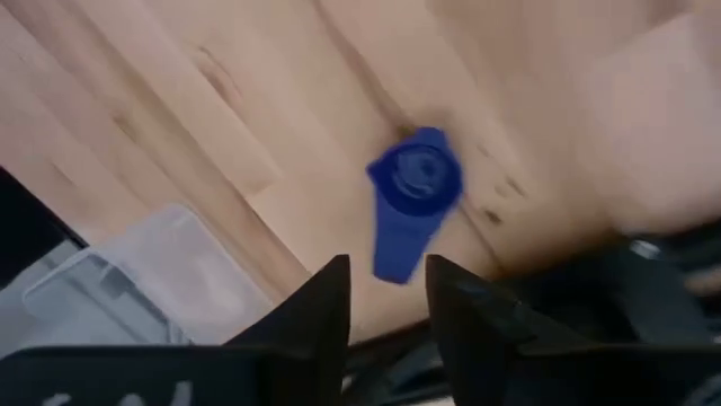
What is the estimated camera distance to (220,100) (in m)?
0.251

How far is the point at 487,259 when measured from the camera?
25.9 centimetres

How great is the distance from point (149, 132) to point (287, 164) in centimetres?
11.4

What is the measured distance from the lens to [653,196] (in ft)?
0.695

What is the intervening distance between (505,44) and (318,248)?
191 millimetres

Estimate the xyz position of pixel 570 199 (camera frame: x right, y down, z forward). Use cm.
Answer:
(13.2, -0.4, 22.4)

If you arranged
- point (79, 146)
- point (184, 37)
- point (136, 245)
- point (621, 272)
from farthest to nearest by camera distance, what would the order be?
point (136, 245) → point (79, 146) → point (184, 37) → point (621, 272)

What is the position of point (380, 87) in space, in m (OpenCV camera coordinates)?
(0.014, -0.071, 0.220)

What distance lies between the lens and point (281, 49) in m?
0.224

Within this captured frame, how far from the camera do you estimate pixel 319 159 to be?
0.254m

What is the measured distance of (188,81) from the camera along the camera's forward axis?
0.820 feet

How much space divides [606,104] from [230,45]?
0.223 metres

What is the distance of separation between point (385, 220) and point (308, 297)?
168 mm

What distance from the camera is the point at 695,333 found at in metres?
0.218

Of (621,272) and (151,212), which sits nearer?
(621,272)

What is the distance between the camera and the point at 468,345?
76 millimetres

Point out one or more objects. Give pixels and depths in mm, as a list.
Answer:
- blue cup (386, 271): 272 mm

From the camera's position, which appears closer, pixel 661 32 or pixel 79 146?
pixel 661 32
